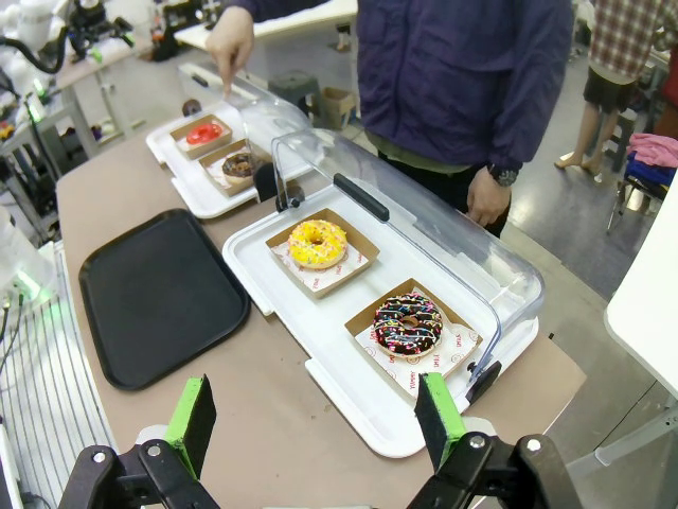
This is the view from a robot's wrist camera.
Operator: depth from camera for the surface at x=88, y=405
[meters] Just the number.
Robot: 0.599
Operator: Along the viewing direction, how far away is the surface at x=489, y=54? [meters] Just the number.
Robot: 0.531
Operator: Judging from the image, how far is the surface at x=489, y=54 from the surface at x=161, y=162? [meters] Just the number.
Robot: 0.745
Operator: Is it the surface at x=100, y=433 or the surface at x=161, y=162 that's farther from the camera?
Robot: surface at x=161, y=162
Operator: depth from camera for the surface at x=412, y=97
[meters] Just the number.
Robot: 0.663
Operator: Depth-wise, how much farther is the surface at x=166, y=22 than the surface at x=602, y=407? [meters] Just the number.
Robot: 1.188
